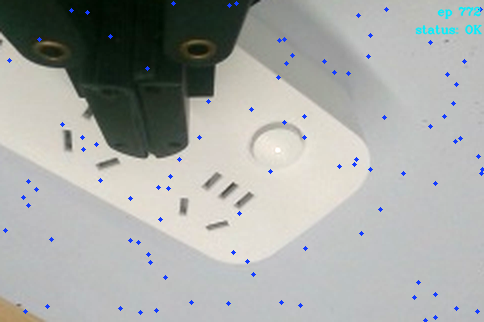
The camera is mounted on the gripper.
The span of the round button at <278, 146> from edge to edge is 1.5 centimeters.
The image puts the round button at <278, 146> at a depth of 12.3 centimeters.
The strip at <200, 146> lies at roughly 12.6 centimeters from the camera.
